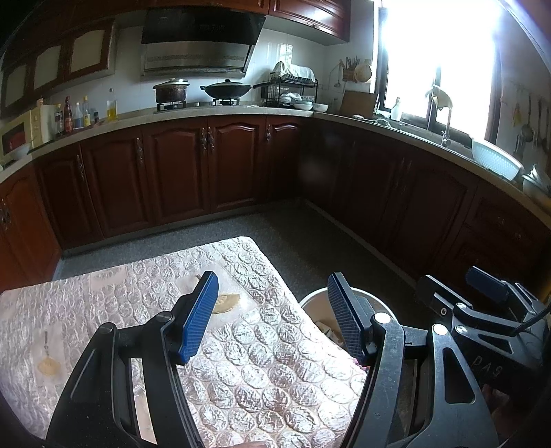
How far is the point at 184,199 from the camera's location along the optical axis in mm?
1313

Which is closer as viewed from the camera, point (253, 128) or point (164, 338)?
point (164, 338)

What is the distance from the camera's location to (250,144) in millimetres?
1367

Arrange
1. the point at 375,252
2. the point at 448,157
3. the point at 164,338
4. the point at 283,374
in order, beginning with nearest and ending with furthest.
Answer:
the point at 164,338 → the point at 283,374 → the point at 448,157 → the point at 375,252

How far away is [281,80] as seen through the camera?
1.53 meters

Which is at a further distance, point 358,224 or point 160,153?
point 358,224

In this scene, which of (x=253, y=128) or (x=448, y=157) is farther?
(x=253, y=128)

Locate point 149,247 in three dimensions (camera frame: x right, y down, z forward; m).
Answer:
(-0.800, 0.139, 1.205)

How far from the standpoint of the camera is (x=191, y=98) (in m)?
1.42

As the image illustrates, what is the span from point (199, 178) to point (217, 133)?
31.0 centimetres

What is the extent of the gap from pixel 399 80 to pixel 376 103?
349 mm

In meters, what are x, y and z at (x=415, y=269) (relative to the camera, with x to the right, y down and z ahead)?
(0.846, 0.259, 1.039)

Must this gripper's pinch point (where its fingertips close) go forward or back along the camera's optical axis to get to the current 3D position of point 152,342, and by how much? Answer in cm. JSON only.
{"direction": "back", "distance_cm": 7.0}

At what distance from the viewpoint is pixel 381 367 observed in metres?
0.05

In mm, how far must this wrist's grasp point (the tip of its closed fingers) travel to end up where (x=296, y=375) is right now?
188

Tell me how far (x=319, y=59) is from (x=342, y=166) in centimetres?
145.1

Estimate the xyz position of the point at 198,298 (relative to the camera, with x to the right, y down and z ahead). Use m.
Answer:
(-0.035, 0.035, 0.092)

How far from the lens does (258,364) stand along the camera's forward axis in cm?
24.9

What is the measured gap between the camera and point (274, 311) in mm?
330

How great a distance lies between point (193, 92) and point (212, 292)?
5.972 feet

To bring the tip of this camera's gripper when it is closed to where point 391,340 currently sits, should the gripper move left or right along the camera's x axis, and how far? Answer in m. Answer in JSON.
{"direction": "right", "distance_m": 0.044}

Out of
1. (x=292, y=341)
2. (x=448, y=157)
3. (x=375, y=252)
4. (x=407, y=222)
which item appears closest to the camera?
(x=292, y=341)

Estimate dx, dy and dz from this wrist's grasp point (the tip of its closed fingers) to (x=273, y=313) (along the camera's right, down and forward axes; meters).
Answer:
(0.001, 0.109, 0.197)

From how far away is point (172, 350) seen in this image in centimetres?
6.3

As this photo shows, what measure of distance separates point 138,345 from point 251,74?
81.06 inches

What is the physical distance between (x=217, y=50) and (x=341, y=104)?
1295 mm

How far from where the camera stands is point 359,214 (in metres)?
1.35
